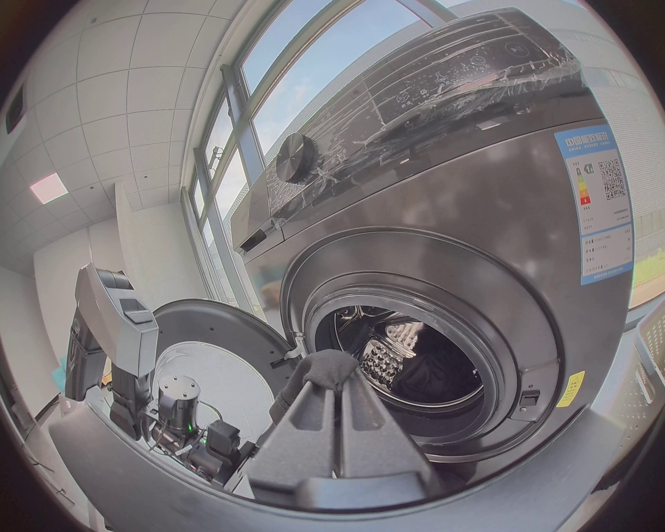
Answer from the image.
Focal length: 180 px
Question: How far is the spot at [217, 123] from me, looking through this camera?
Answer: About 159.8 centimeters

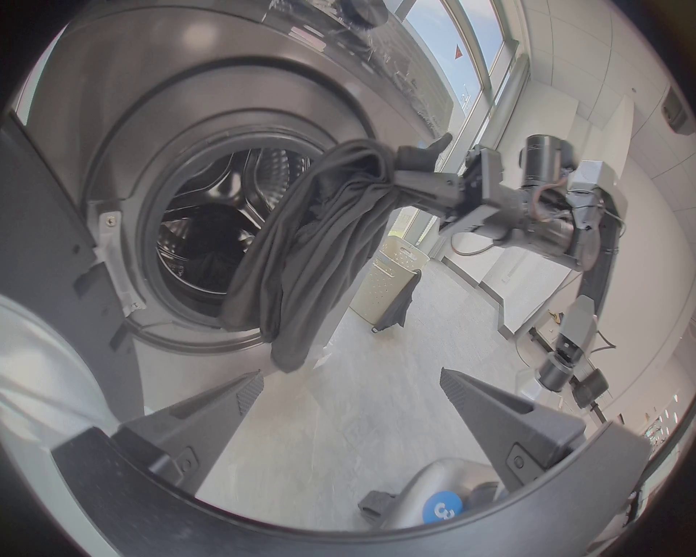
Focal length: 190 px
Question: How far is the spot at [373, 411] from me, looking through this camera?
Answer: About 54.7 centimeters

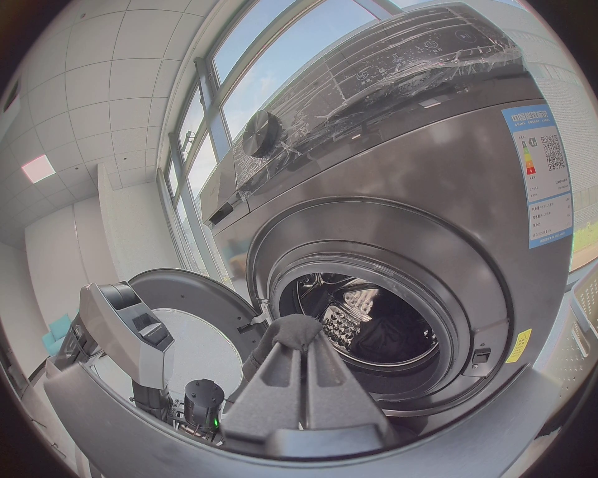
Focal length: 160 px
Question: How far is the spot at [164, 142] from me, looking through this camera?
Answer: About 214.7 centimeters

